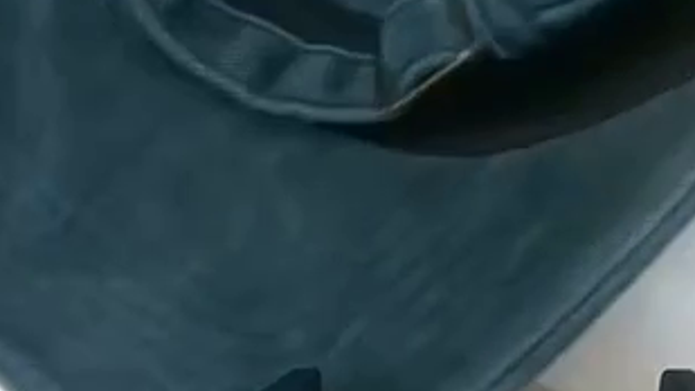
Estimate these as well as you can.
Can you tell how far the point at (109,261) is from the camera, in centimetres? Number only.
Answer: 14.8
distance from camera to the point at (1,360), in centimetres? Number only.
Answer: 14.5
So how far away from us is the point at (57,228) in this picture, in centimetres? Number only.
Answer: 15.2
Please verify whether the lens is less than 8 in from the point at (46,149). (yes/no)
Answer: Yes.
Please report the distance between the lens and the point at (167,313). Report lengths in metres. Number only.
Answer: 0.142
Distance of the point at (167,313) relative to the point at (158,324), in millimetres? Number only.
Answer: 3
